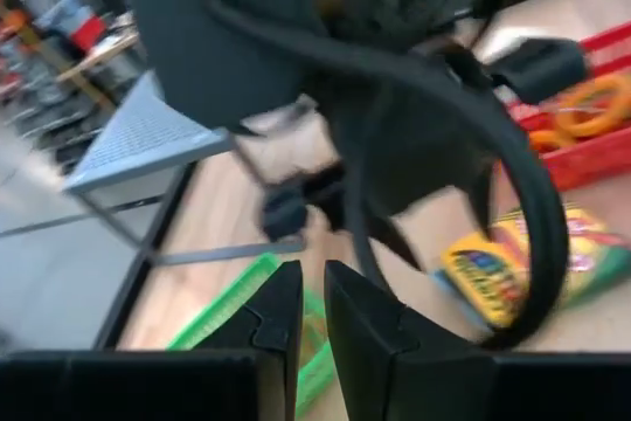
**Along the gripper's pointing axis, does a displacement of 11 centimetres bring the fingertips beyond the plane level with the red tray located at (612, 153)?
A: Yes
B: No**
B

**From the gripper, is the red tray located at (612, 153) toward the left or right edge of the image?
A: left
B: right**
B

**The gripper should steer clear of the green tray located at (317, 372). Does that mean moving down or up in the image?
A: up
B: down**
A

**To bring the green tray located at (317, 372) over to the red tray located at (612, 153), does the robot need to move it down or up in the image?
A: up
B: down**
A

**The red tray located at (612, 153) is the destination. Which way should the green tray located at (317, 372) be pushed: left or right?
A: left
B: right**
B

